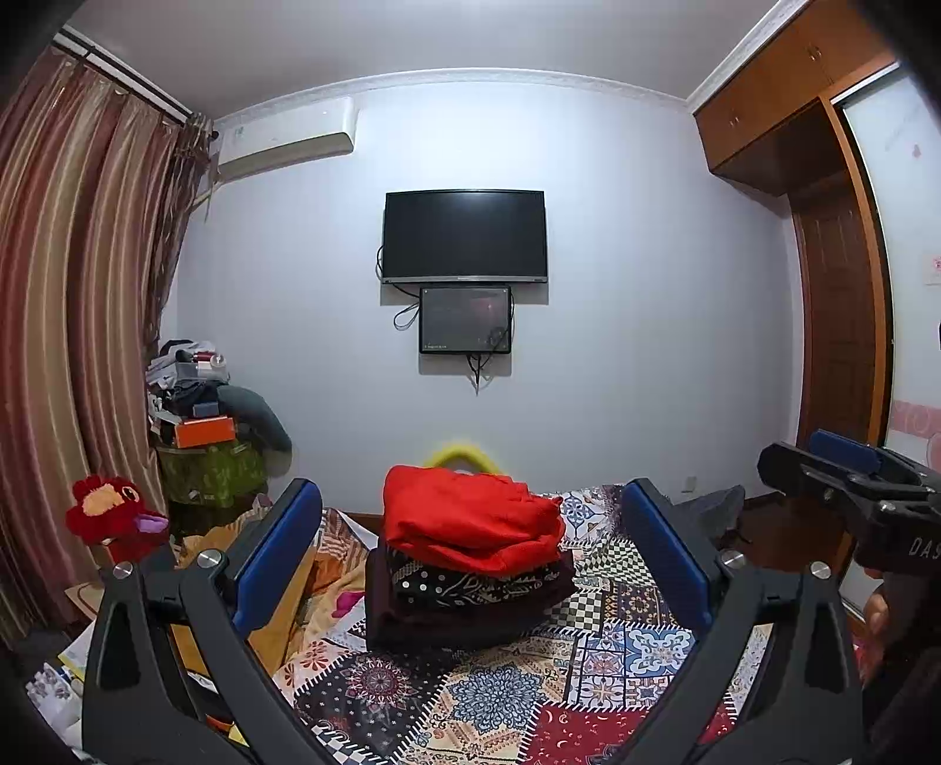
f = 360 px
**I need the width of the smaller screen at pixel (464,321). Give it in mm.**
Roughly 401 mm

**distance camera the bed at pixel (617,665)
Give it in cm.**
Roughly 37.9 cm

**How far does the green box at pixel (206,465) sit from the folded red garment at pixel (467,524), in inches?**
Roughly 53.6 in

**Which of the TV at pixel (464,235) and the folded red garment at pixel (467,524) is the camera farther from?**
The TV

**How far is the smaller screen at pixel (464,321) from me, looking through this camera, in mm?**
Roughly 1521 mm

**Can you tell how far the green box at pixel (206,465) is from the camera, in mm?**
Roughly 1178 mm

